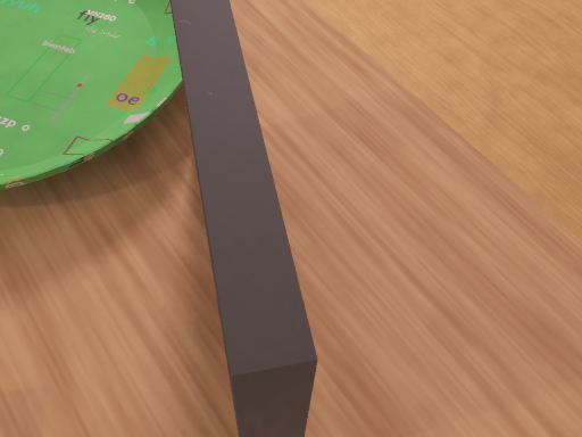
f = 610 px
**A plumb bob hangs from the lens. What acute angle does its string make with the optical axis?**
about 35 deg

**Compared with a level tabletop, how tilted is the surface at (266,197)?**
about 0 deg

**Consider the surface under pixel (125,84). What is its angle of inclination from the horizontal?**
about 0 deg

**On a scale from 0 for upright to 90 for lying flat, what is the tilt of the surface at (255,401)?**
about 0 deg

